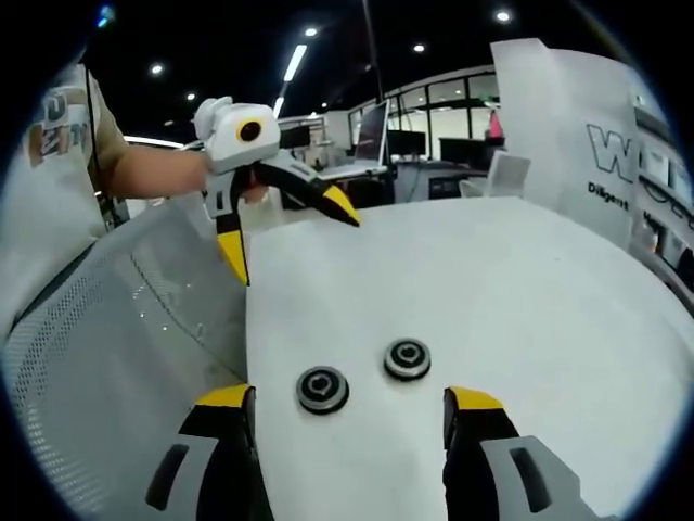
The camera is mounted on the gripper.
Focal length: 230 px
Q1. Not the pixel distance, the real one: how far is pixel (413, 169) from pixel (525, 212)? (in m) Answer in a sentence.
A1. From pixel (413, 169) to pixel (525, 212) it is 1.50 m.

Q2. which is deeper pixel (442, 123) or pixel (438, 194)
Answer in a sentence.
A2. Seen from the camera, of pixel (442, 123) and pixel (438, 194) the further one is pixel (442, 123).

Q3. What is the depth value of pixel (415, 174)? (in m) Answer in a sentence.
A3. Looking through the camera, pixel (415, 174) is about 1.94 m away.

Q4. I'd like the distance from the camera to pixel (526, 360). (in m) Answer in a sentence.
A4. The photo places pixel (526, 360) at a depth of 0.18 m.

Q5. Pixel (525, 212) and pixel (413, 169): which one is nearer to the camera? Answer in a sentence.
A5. Of pixel (525, 212) and pixel (413, 169), nearest the camera position is pixel (525, 212).

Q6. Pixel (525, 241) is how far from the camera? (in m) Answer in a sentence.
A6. From the viewpoint of this photo, pixel (525, 241) is 0.42 m away.

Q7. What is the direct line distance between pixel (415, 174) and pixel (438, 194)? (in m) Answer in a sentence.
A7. In the real scene, pixel (415, 174) and pixel (438, 194) are separated by 0.29 m, point to point.

